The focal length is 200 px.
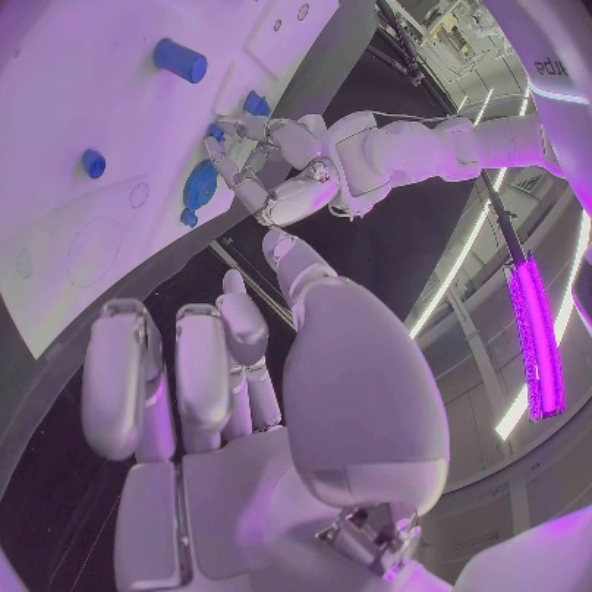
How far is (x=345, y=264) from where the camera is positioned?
0.96m

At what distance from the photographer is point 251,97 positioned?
0.20 m

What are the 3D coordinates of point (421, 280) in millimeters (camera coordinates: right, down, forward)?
(680, -75, 964)

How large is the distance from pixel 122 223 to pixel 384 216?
0.97 metres

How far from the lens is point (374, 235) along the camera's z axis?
90.6 cm

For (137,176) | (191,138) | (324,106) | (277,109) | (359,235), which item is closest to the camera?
(137,176)

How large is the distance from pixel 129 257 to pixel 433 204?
45.68 inches

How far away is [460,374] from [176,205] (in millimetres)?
2892

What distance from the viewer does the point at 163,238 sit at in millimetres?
236

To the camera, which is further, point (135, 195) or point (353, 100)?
point (353, 100)

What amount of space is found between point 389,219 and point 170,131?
94.4 centimetres

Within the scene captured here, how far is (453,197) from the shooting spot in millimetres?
827

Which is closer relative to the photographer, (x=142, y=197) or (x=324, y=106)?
(x=142, y=197)

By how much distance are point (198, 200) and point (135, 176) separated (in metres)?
0.11

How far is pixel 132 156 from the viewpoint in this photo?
0.12 metres

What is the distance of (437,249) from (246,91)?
3.569 feet

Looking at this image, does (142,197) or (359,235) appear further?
(359,235)

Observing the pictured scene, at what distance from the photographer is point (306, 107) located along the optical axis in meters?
0.45

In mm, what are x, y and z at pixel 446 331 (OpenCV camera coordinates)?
(2159, 373, 2375)

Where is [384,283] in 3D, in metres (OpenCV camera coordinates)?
(0.459, -0.056, 0.977)

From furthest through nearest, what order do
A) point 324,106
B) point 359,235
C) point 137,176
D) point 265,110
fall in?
point 359,235
point 324,106
point 265,110
point 137,176

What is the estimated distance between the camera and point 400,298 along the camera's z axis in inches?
39.34

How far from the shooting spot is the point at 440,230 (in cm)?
88.3
